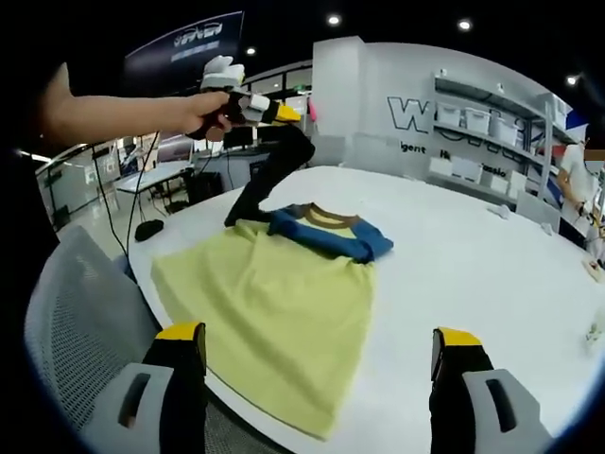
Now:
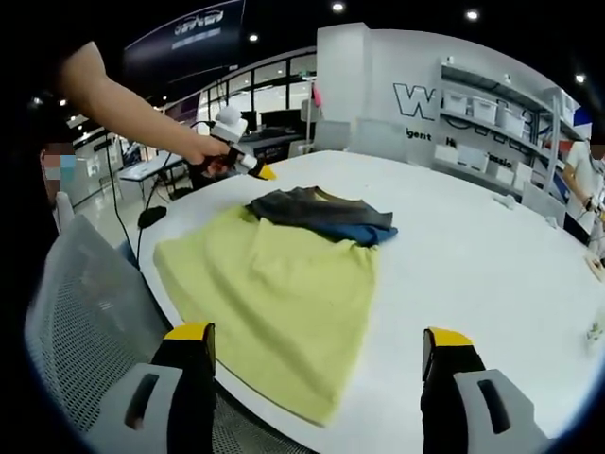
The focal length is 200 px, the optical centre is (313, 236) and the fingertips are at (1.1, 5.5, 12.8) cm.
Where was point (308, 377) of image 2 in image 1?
[307, 392]
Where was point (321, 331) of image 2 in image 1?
[320, 347]
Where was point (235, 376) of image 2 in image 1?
[234, 391]
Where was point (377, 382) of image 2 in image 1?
[376, 395]
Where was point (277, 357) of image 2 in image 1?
[276, 374]
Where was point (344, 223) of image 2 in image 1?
[340, 239]
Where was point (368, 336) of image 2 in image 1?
[366, 350]
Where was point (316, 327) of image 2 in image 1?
[314, 344]
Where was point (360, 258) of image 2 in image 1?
[357, 275]
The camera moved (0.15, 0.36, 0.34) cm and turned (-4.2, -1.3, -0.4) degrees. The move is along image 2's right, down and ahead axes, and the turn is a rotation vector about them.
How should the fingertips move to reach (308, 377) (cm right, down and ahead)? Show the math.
Match in image 1: (307, 392)
Lens distortion: too large to triangulate
Depth by eye ≈ 14.9 cm
Right of the camera ≈ -0.5 cm
Down from the camera ≈ 12.8 cm
From the fingertips = (right, down, depth) - fingertips = (-0.5, 12.8, 14.9) - (1.1, 5.5, 12.8) = (-1.6, 7.3, 2.1) cm
Would closing now pinch that exact spot? no
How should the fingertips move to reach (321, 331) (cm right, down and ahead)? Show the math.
Match in image 1: (320, 347)
Lens distortion: too large to triangulate
Depth by eye ≈ 19.4 cm
Right of the camera ≈ 0.9 cm
Down from the camera ≈ 10.0 cm
From the fingertips = (right, down, depth) - fingertips = (0.9, 10.0, 19.4) - (1.1, 5.5, 12.8) = (-0.2, 4.5, 6.6) cm
Would closing now pinch that exact spot? no
